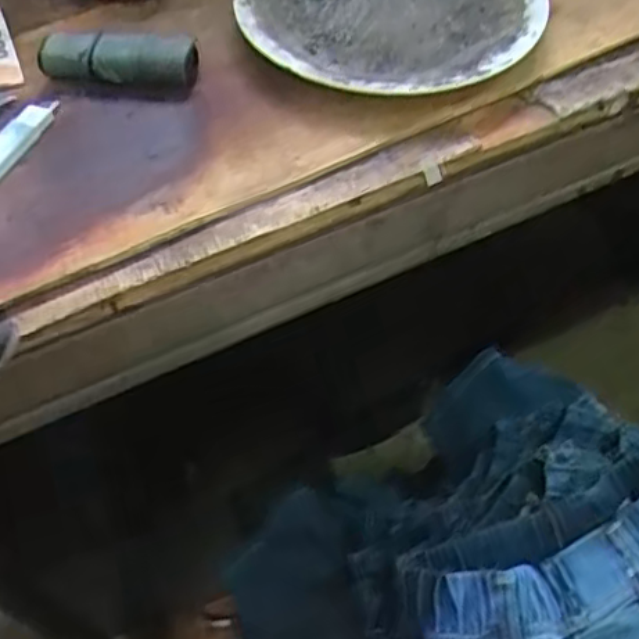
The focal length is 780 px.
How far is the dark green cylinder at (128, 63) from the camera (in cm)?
41.8
